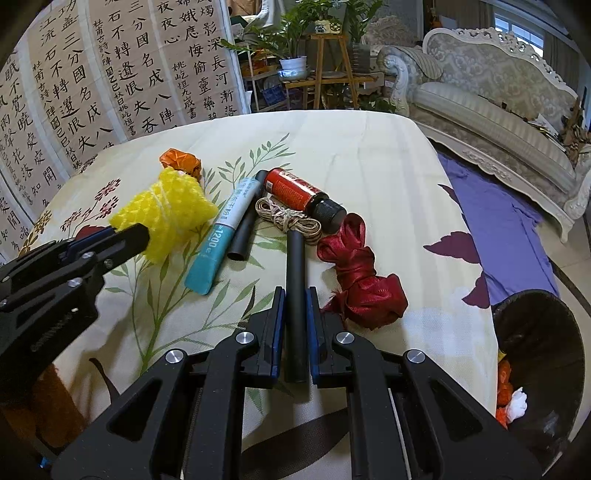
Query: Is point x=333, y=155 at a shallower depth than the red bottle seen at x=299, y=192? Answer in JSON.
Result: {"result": false}
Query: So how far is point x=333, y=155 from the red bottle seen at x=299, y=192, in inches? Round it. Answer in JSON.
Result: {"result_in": 4}
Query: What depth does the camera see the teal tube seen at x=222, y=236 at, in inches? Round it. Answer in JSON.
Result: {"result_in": 6}
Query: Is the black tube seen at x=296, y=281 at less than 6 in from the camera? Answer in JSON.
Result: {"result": true}
